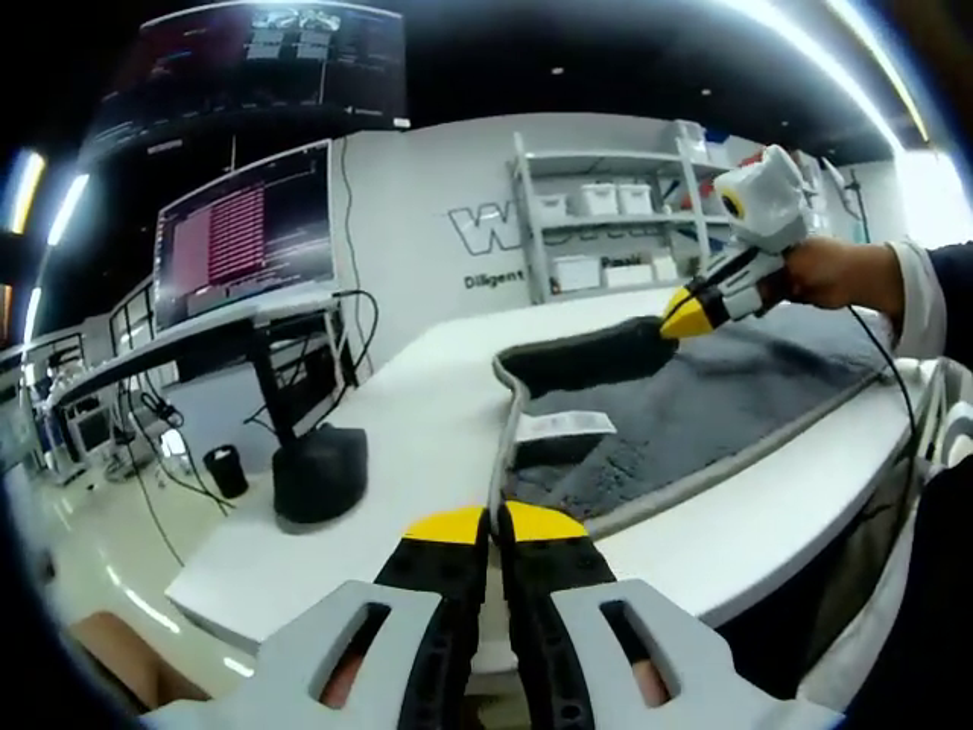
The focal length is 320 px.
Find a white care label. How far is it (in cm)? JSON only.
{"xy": [572, 422], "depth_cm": 16.9}
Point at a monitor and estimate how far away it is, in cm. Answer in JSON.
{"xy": [248, 234], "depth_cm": 32.9}
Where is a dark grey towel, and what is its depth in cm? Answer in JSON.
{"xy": [745, 380], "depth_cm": 19.8}
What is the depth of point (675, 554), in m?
0.09
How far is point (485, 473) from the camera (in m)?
0.17
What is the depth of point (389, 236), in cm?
259.2
